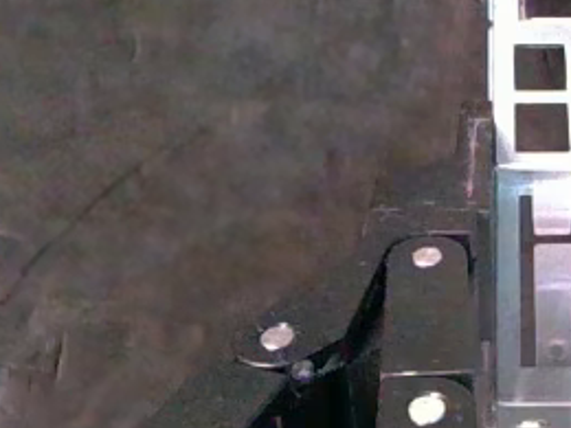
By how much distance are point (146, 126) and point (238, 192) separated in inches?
0.72

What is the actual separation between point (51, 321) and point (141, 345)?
0.044 feet

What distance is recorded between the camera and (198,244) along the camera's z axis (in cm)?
16.3

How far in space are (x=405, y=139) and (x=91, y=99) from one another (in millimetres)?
57

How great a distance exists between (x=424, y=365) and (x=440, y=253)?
2.1 centimetres

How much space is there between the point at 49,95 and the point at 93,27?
0.014m

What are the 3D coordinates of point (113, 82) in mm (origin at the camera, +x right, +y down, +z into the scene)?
(-27, -21, 163)

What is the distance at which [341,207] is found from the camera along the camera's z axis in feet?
0.575

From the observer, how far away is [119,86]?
163mm

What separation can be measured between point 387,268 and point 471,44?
0.299 ft

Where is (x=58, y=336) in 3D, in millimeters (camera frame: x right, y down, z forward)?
(-32, 18, 153)

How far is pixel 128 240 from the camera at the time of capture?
0.159 m

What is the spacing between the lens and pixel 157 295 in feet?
0.524

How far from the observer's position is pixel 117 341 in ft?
0.512

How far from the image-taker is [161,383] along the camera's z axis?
0.517ft

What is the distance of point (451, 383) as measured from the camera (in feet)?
0.324

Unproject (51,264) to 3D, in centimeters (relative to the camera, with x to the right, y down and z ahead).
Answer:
(-3.3, 0.7, 15.4)

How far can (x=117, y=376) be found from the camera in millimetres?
155
